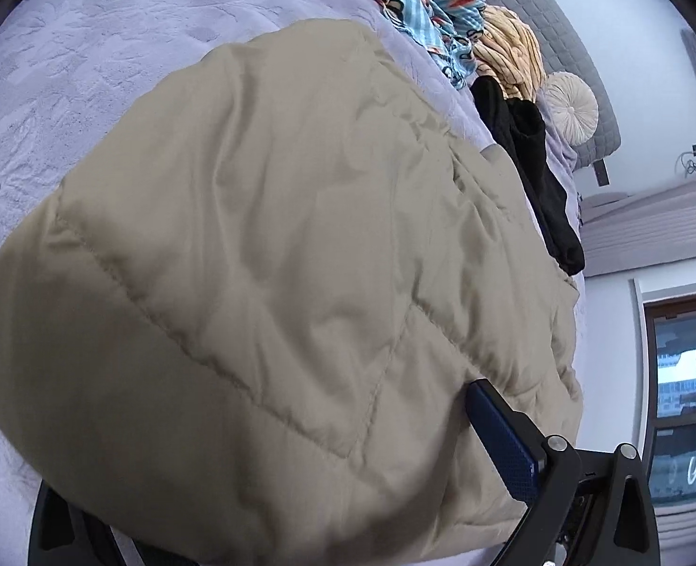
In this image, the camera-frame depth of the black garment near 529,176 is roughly 42.5cm.
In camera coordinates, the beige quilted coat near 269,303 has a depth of 7.4cm.
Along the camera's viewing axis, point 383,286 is 9.0cm out.
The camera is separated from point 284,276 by 7.6cm.
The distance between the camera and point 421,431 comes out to 8.9cm.
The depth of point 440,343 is 10.2cm.
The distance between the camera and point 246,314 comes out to 7.0cm.
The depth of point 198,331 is 6.3cm.
